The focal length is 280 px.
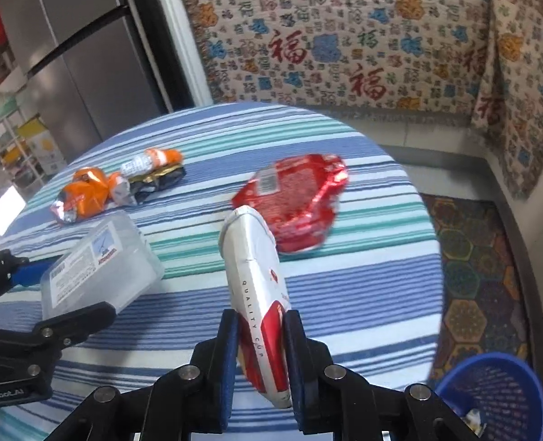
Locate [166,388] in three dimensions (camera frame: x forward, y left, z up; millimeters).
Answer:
(63, 29, -46)

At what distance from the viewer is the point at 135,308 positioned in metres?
0.208

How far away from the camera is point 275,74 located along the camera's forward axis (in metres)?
0.834

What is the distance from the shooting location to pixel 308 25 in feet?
2.248

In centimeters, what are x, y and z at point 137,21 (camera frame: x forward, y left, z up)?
(68.9, 43.6, 69.4)

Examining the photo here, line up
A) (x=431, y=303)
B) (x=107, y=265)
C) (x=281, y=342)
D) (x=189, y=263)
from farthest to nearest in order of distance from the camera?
(x=189, y=263)
(x=431, y=303)
(x=107, y=265)
(x=281, y=342)

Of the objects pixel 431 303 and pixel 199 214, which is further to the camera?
pixel 199 214

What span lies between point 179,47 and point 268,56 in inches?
11.50

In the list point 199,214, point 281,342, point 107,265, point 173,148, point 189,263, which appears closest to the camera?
point 281,342

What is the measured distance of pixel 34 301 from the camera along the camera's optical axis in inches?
8.86

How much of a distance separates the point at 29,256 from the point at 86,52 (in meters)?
0.986

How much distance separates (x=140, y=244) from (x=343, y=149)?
26.8 cm

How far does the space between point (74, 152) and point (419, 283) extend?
1.667 meters

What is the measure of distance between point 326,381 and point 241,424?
10.7 centimetres

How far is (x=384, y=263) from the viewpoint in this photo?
0.207 metres

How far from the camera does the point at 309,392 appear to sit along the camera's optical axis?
0.067 m

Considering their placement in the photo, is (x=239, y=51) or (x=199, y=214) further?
(x=239, y=51)

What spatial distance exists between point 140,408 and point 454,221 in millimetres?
966

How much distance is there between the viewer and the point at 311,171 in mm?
224

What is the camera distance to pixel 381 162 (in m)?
0.303

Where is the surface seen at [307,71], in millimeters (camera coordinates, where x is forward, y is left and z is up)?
(802, -117, 479)

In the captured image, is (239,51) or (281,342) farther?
(239,51)

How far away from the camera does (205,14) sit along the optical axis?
2.323 ft
